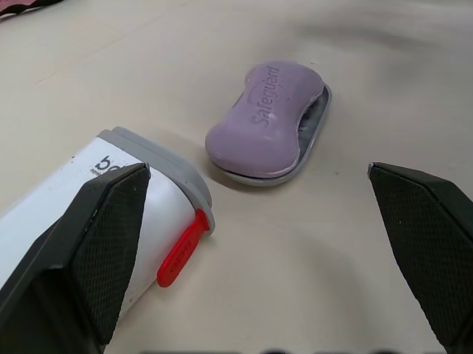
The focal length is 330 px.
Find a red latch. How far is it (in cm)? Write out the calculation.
Pixel: (177, 248)
Endpoints: (159, 285), (205, 215)
Size in pixels = sqrt((205 - 159)**2 + (285 - 215)**2) = 84 px
Real size ~ 3.2 cm
Distance from the camera = focal length * real size / size in pixels = 330 * 3.2 / 84 = 12.6 cm
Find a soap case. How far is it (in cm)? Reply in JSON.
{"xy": [311, 125], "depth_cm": 18.3}
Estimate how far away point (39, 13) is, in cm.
45.6
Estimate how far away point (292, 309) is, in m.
0.121
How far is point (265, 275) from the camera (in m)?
0.132
